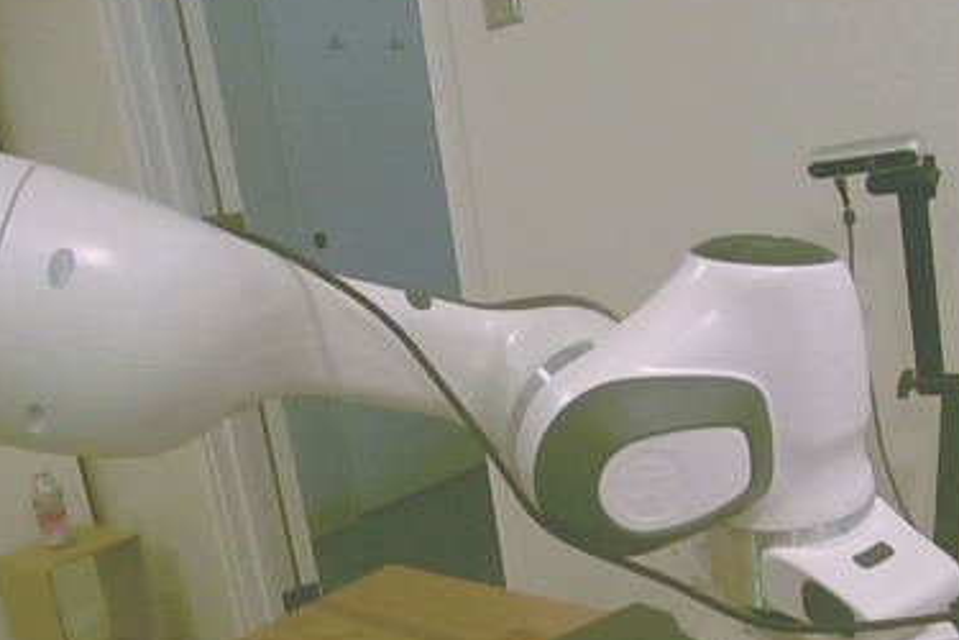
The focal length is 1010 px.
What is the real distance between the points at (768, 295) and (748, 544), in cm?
12.4
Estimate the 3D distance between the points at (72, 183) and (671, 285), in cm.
24.5
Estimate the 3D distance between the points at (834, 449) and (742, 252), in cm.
10.1
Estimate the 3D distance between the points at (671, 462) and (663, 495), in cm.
1.5
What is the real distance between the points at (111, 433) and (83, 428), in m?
0.01
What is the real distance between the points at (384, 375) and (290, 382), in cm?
4.9
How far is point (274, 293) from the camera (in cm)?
43.8
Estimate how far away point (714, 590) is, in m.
0.58
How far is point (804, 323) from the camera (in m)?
0.44
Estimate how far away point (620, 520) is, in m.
0.43
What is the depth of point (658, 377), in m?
0.43
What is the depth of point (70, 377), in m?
0.35
